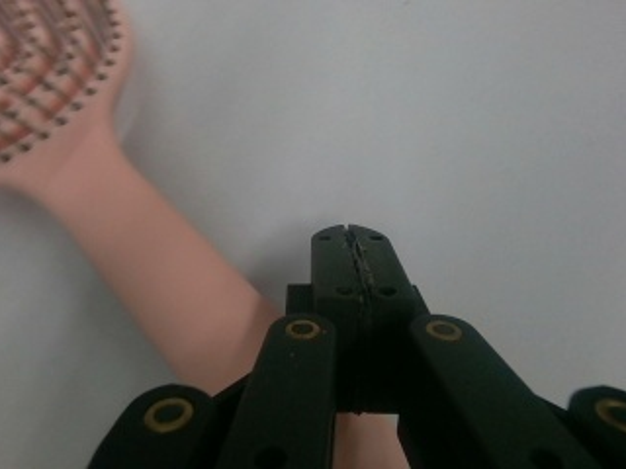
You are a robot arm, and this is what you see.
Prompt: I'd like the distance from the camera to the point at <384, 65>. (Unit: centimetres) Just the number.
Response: 13.1

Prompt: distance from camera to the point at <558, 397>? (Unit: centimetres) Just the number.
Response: 11.6

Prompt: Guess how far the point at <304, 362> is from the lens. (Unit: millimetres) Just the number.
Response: 61

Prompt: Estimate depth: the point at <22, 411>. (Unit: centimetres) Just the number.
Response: 10.3

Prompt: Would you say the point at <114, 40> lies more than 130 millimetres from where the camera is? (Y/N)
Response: N

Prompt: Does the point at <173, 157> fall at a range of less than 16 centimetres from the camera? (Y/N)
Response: Y

